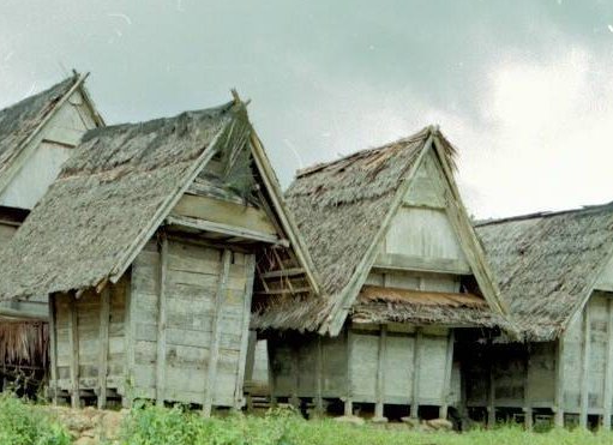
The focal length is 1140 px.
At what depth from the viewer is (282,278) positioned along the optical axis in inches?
680

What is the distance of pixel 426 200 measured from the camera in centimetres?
1788

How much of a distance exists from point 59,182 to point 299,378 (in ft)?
16.0

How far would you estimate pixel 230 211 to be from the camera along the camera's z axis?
1548 centimetres

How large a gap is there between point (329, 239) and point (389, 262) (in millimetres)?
1029

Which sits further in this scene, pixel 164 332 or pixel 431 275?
pixel 431 275

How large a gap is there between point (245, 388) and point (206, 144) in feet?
20.8

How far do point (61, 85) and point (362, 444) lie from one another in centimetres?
925

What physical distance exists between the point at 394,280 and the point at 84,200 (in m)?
5.01

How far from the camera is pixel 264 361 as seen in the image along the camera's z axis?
821 inches

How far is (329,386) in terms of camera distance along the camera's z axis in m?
17.5

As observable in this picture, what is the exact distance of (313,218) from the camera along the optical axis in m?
18.9

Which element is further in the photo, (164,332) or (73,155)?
(73,155)

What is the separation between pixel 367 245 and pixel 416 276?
5.94 feet

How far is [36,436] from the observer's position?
12753 millimetres

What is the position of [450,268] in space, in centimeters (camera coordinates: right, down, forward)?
(228, 72, 1808)

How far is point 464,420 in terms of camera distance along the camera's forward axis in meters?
20.6

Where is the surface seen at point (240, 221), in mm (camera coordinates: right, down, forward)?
(-899, -16, 15589)

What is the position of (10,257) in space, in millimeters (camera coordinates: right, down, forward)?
(-4281, 503, 16536)

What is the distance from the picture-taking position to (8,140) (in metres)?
19.2

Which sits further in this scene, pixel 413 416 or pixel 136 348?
pixel 413 416
